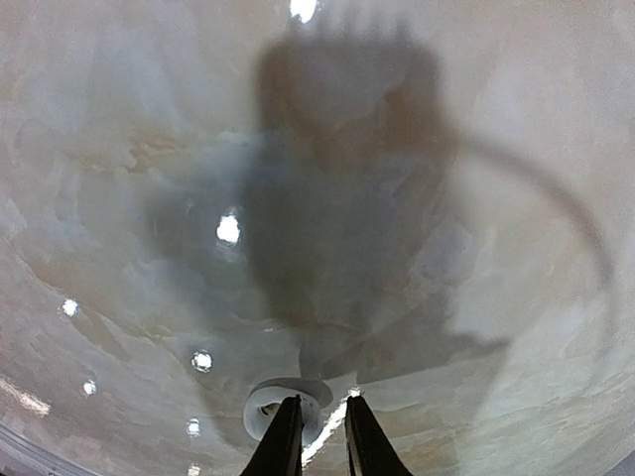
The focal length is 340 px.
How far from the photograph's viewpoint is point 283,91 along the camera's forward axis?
0.203ft

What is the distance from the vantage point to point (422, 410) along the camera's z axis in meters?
0.11

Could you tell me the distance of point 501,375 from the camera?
0.10 metres

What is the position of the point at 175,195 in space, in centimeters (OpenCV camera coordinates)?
(-3.3, -0.9, 7.3)

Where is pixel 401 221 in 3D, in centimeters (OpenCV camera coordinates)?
(1.9, -0.3, 7.5)

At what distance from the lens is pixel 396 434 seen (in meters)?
0.12

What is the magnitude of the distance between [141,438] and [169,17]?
179 mm

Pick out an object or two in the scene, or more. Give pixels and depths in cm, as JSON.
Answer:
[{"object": "loose white earbud", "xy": [262, 413], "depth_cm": 10.4}]

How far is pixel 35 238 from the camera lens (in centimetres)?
7.9

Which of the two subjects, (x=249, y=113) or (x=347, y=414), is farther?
(x=347, y=414)

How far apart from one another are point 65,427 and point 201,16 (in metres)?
0.23

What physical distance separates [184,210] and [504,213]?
0.08m

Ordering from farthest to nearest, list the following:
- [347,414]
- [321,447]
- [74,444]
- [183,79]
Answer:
[74,444], [321,447], [347,414], [183,79]

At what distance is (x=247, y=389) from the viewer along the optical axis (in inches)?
4.18

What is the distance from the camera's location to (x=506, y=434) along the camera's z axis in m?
0.13

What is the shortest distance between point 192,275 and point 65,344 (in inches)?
3.01

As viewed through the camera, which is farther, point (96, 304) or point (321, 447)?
point (321, 447)

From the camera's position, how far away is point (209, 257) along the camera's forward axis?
80 millimetres
